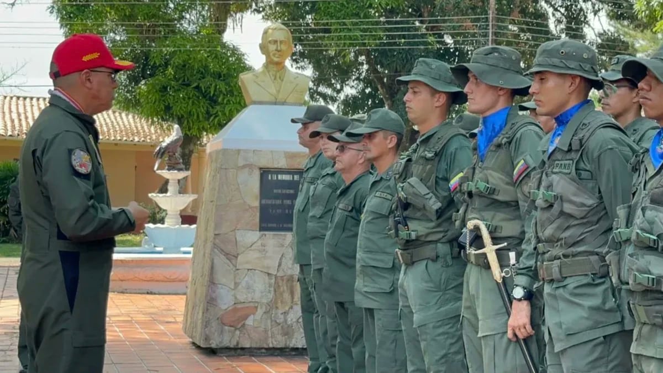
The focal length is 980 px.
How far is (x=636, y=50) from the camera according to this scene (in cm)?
2594

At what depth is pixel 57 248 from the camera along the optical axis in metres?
4.28

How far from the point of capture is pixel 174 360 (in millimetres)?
8445

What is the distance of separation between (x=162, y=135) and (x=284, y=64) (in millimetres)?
27289

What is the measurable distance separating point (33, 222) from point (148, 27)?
2775 centimetres

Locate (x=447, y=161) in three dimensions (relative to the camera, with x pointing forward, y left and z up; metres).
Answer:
(5.26, -0.62, 0.13)

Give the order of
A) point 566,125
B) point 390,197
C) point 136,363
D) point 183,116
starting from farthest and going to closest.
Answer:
point 183,116, point 136,363, point 390,197, point 566,125

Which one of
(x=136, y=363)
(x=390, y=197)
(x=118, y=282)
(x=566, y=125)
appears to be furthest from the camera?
(x=118, y=282)

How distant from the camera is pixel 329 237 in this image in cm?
650

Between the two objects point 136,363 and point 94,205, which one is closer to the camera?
point 94,205

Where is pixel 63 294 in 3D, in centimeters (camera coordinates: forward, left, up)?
(426, 116, -47)

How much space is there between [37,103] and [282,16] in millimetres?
13607

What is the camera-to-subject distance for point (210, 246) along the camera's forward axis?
28.6ft

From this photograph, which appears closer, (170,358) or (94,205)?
(94,205)

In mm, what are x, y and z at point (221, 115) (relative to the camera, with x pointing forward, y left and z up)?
(30219, 3369, 2172)

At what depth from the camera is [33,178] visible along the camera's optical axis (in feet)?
14.3

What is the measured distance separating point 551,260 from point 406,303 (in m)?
1.40

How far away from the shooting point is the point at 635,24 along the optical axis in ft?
96.8

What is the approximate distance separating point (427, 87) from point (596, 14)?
1041 inches

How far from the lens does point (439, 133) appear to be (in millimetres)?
5367

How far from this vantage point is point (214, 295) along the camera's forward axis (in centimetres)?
866

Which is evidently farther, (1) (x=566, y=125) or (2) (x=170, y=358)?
(2) (x=170, y=358)

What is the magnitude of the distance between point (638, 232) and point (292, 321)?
563cm
